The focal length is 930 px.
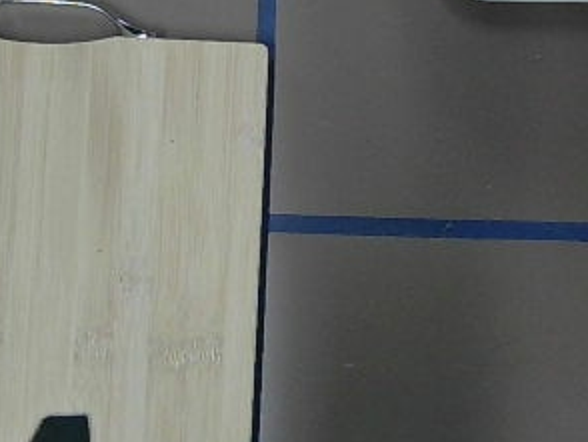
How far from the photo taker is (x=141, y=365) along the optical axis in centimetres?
48.9

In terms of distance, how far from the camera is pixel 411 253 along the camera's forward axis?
1.628ft

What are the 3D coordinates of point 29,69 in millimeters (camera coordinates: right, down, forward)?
(-139, -80, 480)

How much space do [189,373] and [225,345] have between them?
24mm

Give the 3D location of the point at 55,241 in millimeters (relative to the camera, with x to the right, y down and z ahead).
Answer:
(-125, 10, 484)

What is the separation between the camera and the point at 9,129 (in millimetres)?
481

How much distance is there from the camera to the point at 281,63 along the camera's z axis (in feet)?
1.608

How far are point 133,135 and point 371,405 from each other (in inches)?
7.47

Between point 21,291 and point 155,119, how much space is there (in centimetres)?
11.4

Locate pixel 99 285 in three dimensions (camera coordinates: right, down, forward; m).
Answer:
(-0.102, 0.033, 0.486)

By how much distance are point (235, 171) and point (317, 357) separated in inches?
4.25

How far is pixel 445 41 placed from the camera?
1.609 ft

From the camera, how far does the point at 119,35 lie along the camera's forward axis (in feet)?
1.598

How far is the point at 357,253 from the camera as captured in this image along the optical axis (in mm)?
496

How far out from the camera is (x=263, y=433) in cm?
50.1

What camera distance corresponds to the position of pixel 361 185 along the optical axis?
49.4 cm

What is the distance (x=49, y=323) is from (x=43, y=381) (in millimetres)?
30

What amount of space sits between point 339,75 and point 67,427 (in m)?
0.367
